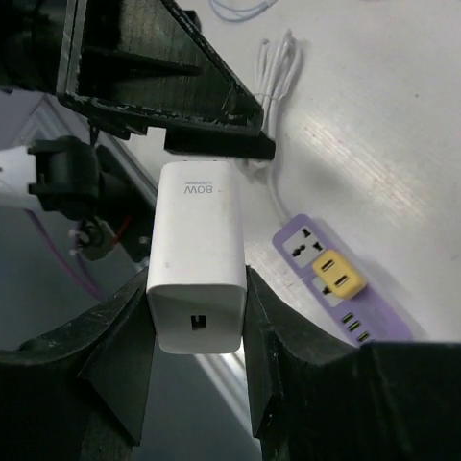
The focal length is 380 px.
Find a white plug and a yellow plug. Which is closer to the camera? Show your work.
White plug: pixel (196, 290), depth ≈ 11.5 cm
Yellow plug: pixel (338, 274), depth ≈ 32.9 cm
Comparison: 11.5 < 32.9
Answer: white plug
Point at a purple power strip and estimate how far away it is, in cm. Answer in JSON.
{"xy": [364, 314], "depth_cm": 35.6}
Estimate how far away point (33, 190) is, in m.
0.415
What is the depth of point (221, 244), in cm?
12.2
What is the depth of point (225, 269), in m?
0.116
